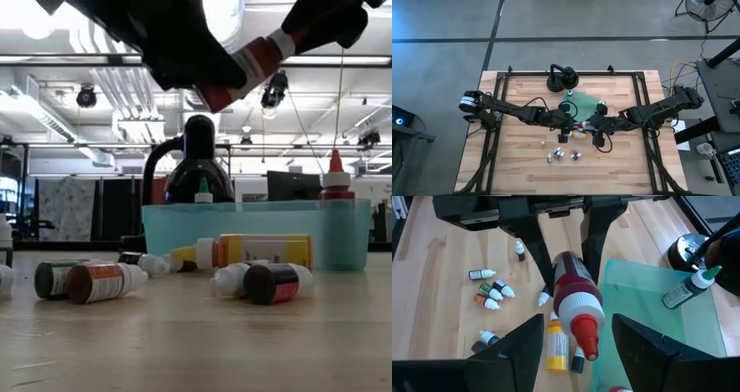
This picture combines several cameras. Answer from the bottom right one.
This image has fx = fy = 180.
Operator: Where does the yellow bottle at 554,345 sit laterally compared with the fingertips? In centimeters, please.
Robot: Left by 2.8 centimeters
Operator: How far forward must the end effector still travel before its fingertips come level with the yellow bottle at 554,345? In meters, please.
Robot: 0.131 meters
